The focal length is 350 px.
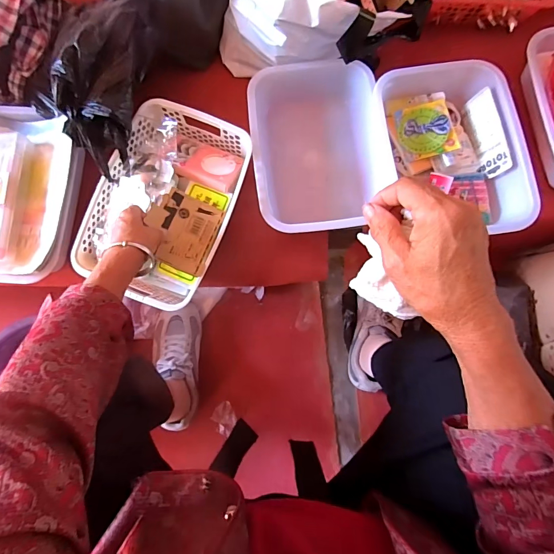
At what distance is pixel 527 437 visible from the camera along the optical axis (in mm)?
247

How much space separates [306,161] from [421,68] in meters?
0.241

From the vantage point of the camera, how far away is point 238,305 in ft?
2.474

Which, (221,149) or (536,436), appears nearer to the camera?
(536,436)

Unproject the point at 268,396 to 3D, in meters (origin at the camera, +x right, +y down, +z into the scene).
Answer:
(-0.019, 0.238, 0.728)

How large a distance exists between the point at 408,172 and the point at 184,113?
388 millimetres

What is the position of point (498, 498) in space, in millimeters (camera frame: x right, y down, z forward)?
(152, 152, 262)

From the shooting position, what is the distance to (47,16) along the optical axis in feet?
1.817

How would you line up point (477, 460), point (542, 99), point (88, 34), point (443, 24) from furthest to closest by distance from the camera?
1. point (443, 24)
2. point (542, 99)
3. point (88, 34)
4. point (477, 460)

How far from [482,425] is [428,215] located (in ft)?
0.515

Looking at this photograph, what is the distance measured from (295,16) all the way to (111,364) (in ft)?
1.691

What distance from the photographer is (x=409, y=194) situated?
24.9 centimetres

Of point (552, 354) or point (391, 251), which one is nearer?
point (391, 251)

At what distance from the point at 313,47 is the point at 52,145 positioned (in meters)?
0.454

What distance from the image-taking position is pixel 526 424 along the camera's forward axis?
24.6 centimetres

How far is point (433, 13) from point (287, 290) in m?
0.596

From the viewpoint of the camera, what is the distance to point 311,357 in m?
0.753

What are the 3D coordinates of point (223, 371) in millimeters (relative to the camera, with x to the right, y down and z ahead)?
(-112, 193, 740)

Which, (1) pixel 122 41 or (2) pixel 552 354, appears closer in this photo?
(1) pixel 122 41

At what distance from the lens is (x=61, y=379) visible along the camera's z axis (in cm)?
27.2

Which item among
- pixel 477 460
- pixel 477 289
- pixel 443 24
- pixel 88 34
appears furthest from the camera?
pixel 443 24

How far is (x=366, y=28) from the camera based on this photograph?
472mm

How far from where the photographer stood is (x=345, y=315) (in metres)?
0.747
